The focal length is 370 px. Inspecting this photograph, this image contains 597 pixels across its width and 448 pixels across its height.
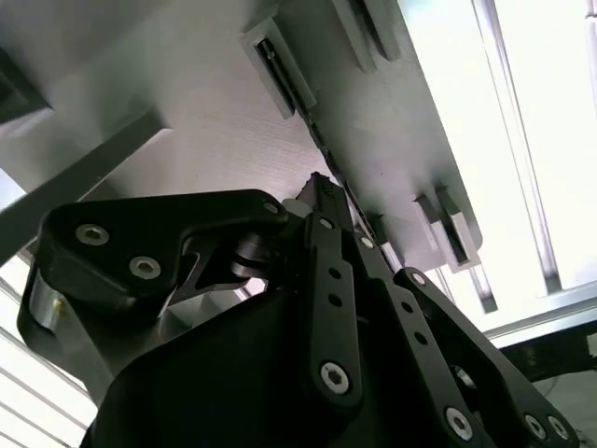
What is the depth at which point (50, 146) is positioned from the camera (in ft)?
0.604

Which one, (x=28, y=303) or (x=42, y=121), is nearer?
(x=28, y=303)

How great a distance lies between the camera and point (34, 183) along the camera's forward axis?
0.196m

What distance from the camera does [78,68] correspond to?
0.540 feet

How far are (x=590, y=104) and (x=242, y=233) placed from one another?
0.174m

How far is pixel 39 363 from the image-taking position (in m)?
0.287

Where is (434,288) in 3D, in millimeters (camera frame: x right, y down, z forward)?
(46, 23, 123)

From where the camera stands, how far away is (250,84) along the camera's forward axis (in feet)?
0.543

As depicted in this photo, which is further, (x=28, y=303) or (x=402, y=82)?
(x=402, y=82)

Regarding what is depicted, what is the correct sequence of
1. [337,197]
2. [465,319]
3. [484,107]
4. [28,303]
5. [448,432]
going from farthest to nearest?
1. [484,107]
2. [337,197]
3. [465,319]
4. [28,303]
5. [448,432]

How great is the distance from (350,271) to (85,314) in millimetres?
63

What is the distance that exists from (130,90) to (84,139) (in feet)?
0.122

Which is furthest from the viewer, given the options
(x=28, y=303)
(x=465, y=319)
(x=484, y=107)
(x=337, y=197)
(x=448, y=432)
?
(x=484, y=107)

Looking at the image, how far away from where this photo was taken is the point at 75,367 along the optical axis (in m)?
0.077

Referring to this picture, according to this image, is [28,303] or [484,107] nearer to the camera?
[28,303]

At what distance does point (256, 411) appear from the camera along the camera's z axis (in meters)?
0.061

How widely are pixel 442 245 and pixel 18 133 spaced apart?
21.6 centimetres

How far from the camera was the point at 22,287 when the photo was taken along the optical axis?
0.805 feet

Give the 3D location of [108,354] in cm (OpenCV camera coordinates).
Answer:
(-3.5, 2.5, 6.9)

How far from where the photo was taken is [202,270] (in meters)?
0.107

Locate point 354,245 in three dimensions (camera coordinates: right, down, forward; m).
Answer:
(0.019, 0.008, 0.124)

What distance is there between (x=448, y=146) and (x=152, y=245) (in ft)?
0.487

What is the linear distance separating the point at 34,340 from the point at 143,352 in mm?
33
